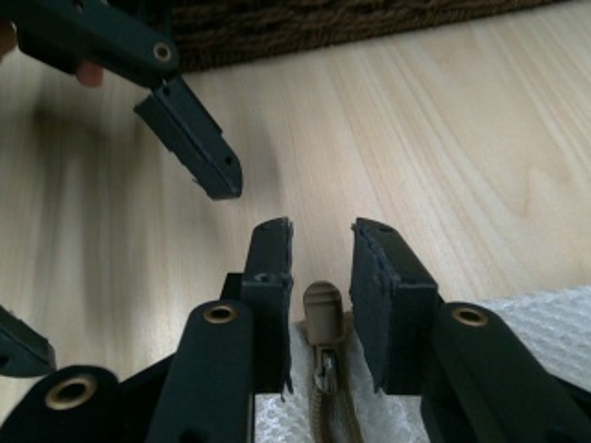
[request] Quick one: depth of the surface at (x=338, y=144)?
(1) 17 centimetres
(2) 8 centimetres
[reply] (1)
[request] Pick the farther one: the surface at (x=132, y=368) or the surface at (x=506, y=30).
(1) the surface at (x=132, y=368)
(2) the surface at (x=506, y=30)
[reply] (2)
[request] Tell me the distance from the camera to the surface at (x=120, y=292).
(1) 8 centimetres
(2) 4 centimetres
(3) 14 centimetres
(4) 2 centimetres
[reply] (3)
